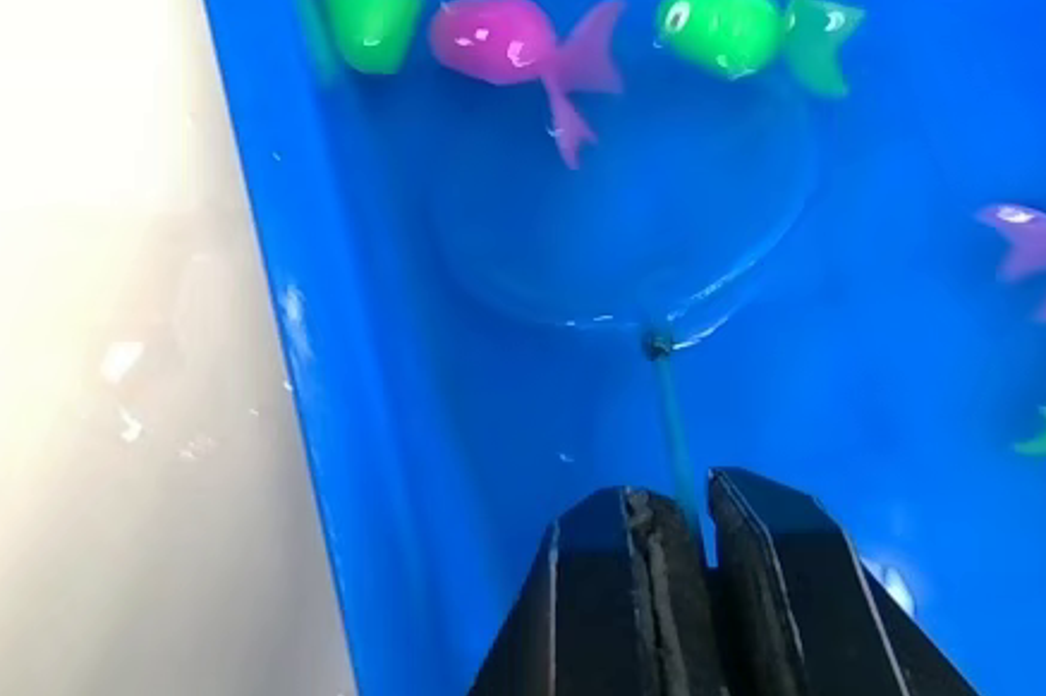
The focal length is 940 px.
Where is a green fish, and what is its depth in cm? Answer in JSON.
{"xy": [721, 27], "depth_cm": 17.3}
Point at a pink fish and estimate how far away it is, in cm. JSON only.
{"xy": [494, 39], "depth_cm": 17.0}
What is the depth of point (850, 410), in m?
0.166
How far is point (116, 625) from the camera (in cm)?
16.6
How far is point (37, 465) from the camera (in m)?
0.173
